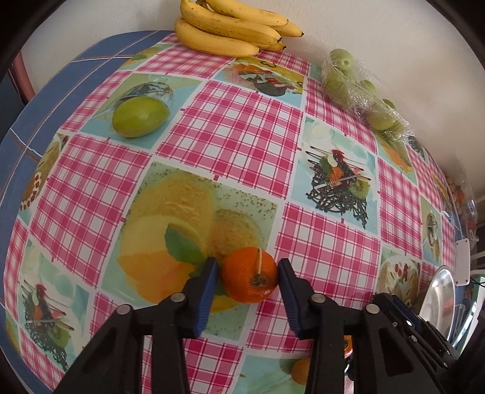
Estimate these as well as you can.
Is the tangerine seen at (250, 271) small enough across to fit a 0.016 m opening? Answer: nope
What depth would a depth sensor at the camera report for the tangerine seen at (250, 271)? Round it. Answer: 0.10 m
